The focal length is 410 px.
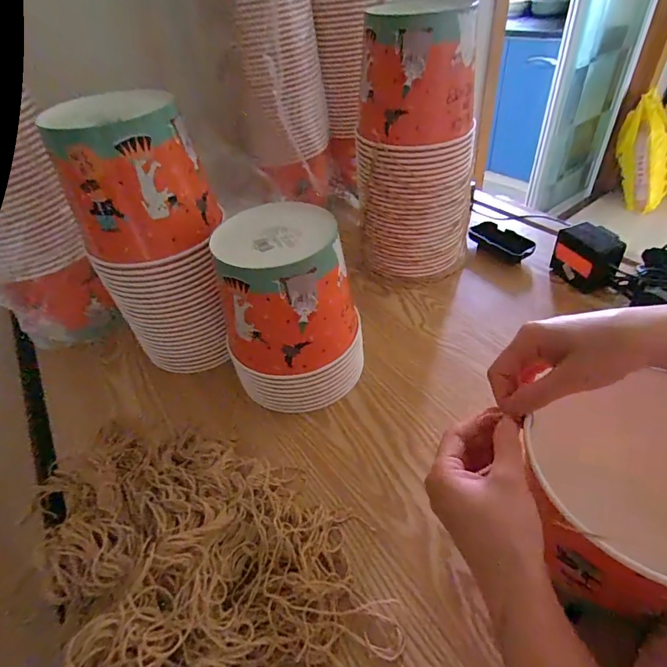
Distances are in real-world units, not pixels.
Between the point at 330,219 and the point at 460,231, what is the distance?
0.273 m

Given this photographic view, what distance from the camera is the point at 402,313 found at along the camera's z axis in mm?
587

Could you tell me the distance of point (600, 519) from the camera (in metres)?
0.408

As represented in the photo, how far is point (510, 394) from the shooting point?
0.303 meters

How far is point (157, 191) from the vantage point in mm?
404

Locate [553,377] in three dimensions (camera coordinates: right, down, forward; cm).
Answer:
(15.8, 3.2, 29.1)

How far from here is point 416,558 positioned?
14.03 inches

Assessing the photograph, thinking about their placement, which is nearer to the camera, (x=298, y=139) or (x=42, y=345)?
(x=42, y=345)

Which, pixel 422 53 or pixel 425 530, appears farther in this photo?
pixel 422 53

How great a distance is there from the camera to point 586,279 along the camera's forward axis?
576 millimetres

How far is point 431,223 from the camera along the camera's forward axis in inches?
22.97

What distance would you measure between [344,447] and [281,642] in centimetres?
18.1

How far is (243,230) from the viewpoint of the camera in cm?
43.2

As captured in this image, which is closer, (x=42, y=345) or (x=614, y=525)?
(x=614, y=525)

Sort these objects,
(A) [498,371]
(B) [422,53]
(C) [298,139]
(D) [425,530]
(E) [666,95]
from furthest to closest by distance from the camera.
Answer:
1. (E) [666,95]
2. (C) [298,139]
3. (B) [422,53]
4. (D) [425,530]
5. (A) [498,371]

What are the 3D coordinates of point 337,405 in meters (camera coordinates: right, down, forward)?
(0.005, 0.086, 0.483)

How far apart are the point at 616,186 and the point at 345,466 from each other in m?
2.315

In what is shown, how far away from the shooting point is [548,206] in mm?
2103

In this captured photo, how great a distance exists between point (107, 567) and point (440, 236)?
0.544m

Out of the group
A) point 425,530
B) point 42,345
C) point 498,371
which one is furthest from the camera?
point 42,345

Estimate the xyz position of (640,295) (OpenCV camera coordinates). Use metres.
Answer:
(0.411, -0.050, 0.543)

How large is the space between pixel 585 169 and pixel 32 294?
230.3 centimetres

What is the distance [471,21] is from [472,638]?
59.1 centimetres
